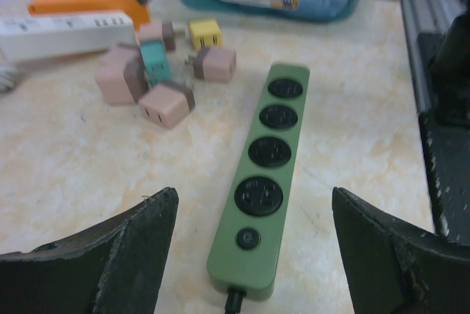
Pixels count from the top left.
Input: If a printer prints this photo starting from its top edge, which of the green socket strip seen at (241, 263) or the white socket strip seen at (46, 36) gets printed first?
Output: the white socket strip
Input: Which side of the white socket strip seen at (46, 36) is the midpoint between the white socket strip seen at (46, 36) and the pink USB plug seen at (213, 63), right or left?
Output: right
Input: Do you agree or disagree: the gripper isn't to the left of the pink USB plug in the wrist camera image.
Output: agree
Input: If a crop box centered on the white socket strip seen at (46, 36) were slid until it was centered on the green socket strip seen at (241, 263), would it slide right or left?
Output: right
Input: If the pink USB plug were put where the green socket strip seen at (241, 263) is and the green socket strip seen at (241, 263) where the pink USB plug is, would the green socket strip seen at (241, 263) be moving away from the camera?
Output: yes
